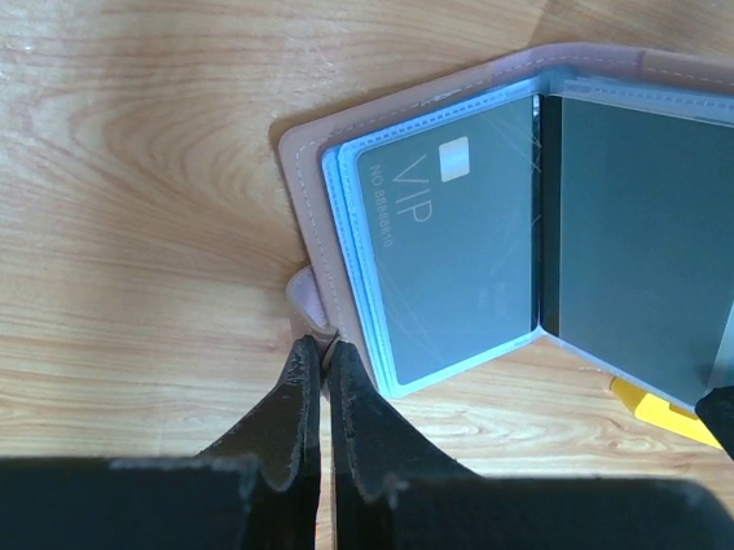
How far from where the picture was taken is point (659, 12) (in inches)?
6.17

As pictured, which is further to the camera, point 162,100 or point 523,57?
point 523,57

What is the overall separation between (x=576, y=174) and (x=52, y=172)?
0.13 metres

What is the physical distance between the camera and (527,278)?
0.593 feet

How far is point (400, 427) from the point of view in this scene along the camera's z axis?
3.57 inches

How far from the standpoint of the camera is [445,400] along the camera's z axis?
0.713 feet

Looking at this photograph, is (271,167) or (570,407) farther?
(570,407)

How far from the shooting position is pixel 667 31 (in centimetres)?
16.1

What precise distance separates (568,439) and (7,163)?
0.810 feet

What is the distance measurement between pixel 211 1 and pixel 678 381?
0.500 ft

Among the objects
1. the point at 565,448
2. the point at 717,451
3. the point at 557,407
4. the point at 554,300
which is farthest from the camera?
the point at 717,451

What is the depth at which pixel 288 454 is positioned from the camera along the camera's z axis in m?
0.08

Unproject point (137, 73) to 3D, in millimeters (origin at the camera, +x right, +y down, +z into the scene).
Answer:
(-50, -44, 120)

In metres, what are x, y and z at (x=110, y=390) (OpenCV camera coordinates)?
(-0.077, 0.035, 0.162)

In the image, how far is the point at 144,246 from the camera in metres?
0.14

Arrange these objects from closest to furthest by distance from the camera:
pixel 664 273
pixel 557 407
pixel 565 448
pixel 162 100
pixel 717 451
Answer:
1. pixel 162 100
2. pixel 664 273
3. pixel 557 407
4. pixel 565 448
5. pixel 717 451

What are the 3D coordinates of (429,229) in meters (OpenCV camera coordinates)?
(0.017, -0.013, 0.159)

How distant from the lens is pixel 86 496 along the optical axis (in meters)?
0.03

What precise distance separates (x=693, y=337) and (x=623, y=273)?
23 millimetres

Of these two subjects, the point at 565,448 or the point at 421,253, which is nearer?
the point at 421,253

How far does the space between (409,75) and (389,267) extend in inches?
2.03

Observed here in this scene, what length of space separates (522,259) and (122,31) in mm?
125

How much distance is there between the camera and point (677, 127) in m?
0.13
